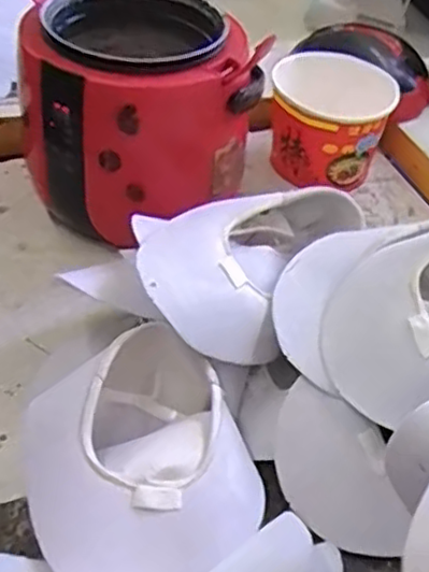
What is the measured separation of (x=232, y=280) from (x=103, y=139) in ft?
0.53

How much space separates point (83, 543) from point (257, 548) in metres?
0.10

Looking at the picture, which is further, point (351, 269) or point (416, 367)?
point (351, 269)

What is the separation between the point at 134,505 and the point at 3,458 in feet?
0.40

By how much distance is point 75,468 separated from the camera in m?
0.40

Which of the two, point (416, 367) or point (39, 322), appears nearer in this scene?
point (416, 367)

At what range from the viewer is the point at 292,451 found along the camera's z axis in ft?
1.41

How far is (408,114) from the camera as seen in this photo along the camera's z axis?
2.579 feet

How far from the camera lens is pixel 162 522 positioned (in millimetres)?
385

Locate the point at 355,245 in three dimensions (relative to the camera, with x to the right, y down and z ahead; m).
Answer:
(0.094, -0.026, 0.476)

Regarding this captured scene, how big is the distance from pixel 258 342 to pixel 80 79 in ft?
0.75

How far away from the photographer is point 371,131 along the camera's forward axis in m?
0.67

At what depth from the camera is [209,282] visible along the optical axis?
451mm

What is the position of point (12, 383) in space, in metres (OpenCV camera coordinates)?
(-0.141, 0.069, 0.508)

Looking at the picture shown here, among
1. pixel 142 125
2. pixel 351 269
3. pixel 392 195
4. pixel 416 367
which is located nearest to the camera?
pixel 416 367

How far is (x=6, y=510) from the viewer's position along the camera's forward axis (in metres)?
0.42

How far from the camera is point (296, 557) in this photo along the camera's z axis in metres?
0.36

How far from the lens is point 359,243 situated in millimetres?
478

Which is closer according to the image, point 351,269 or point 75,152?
point 351,269

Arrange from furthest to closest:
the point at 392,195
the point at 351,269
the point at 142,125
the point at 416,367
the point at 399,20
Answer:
the point at 399,20
the point at 392,195
the point at 142,125
the point at 351,269
the point at 416,367

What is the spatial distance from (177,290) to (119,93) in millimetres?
162

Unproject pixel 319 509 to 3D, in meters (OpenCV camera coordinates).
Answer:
(0.063, 0.133, 0.416)

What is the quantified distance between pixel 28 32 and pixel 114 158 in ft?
0.41
